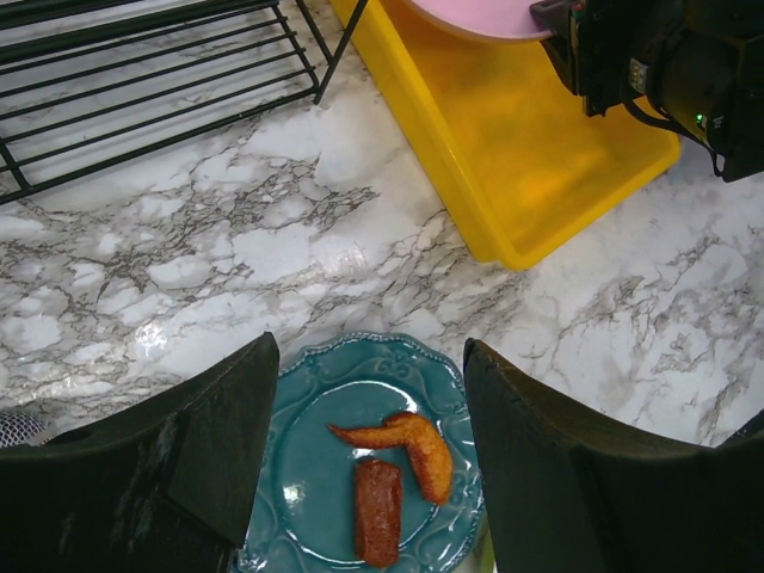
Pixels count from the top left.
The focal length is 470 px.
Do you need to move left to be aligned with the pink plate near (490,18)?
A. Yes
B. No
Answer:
B
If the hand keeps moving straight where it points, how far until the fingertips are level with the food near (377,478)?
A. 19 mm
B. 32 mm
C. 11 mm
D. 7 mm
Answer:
B
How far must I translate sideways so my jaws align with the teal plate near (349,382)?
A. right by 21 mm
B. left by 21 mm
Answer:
B
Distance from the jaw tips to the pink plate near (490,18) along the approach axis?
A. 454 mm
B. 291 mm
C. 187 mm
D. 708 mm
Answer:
B
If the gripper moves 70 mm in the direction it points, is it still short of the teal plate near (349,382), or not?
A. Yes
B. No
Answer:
A
